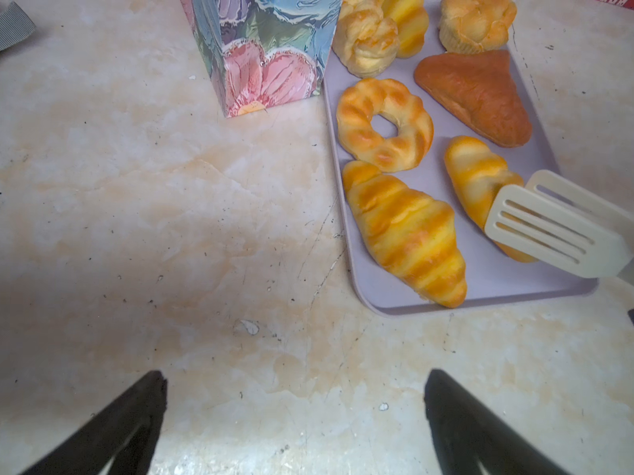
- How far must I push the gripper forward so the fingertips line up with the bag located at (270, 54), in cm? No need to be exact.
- ~22 cm
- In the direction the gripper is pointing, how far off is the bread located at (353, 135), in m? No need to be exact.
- ~0.21 m
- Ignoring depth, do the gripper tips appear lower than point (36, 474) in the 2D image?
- Nope
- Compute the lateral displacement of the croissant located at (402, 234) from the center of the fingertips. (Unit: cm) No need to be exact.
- 9 cm right
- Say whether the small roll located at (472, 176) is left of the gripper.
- Nope
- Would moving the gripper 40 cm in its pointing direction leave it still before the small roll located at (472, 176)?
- Nope
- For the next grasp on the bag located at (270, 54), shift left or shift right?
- Left
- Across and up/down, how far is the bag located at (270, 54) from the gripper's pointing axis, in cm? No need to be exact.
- 2 cm left, 12 cm up
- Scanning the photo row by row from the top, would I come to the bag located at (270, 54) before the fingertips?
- Yep
